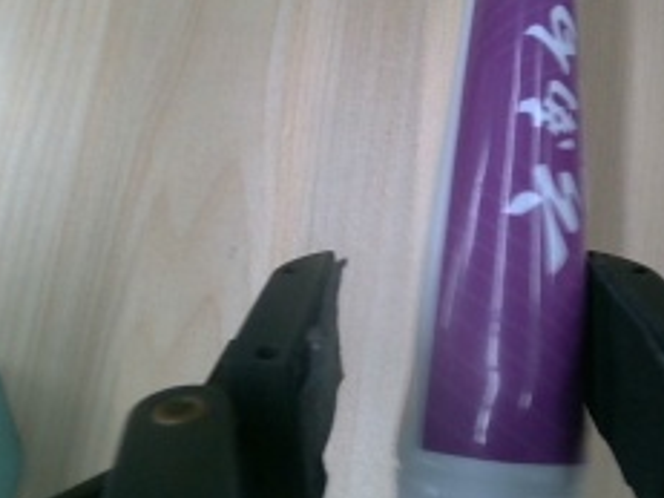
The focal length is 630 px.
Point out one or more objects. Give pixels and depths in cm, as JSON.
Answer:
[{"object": "sachet", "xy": [507, 277], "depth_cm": 9.0}]

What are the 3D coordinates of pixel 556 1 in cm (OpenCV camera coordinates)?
(3.7, -4.1, 10.0)

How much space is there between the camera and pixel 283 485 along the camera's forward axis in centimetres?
7.8

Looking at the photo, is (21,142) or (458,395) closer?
(458,395)

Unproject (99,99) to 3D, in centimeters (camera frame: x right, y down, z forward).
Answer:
(-7.5, -4.9, 21.3)

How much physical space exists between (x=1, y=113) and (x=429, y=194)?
0.485 feet

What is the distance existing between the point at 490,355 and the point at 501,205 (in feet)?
0.074

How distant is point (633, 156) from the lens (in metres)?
0.164

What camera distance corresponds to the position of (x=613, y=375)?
8.2cm

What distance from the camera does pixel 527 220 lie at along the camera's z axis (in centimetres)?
9.1

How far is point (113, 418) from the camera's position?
19.0 cm

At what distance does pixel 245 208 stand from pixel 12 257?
0.079 metres

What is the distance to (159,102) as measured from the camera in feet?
0.678

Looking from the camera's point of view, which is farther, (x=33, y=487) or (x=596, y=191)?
(x=33, y=487)

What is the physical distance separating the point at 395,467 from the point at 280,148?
0.324ft

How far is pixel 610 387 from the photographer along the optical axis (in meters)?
0.084

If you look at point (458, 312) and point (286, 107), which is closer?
point (458, 312)

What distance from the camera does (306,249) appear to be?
0.604 ft
